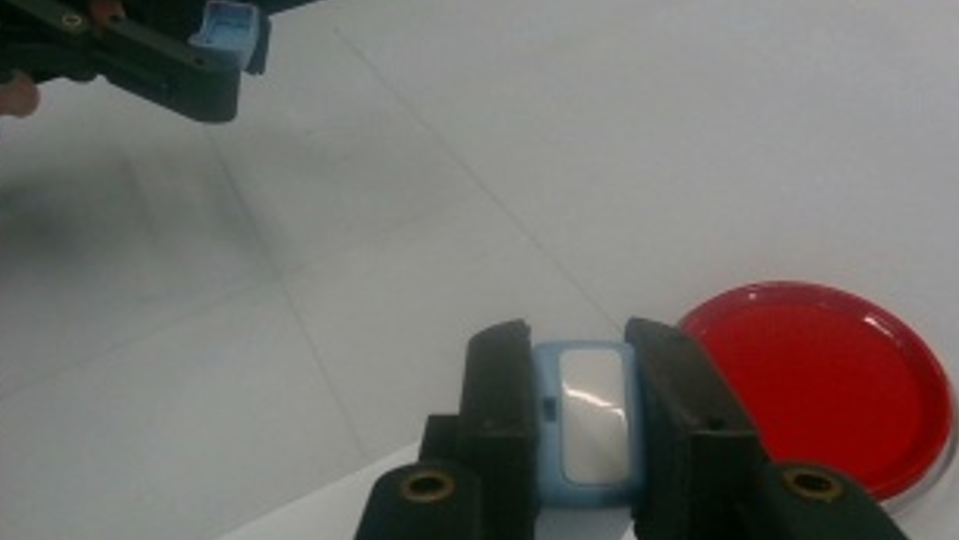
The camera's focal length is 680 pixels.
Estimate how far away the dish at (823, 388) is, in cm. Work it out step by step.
Real size ~ 7.3 cm
Opposite edges: (766, 281), (913, 490)
Apparent size = sqrt((913 - 766)**2 + (490 - 281)**2) = 256 px
Depth = focal length * real size / apparent size = 680 * 7.3 / 256 = 19.4 cm
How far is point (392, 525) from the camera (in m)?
0.065
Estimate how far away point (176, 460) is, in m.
0.212
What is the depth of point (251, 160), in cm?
32.0
